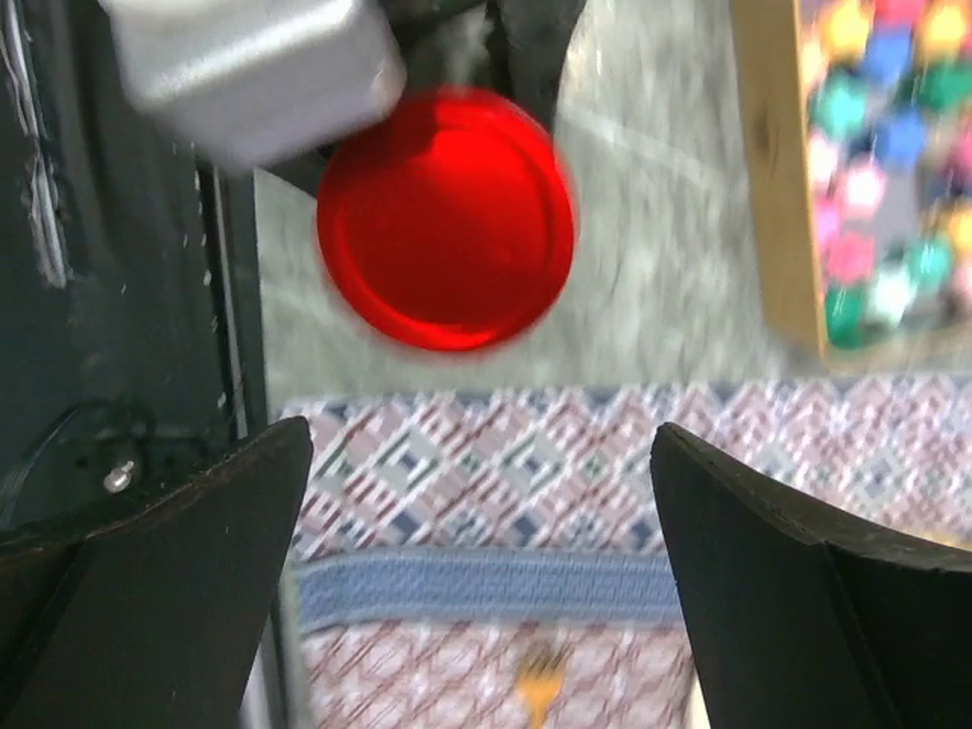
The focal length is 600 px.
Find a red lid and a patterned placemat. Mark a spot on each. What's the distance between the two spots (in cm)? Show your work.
Red lid: pixel (447, 213), depth ≈ 13.9 cm
Patterned placemat: pixel (514, 470), depth ≈ 30.1 cm
Difference in the image plane ≈ 9.1 cm
Depth difference = 30.1 - 13.9 = 16.2 cm
Straight-line distance = √(difference in the image plane² + depth difference²) = √(9.1² + 16.2²) = 18.6 cm
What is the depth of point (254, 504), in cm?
11.9
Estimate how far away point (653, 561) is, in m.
0.321
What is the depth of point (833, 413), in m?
0.303
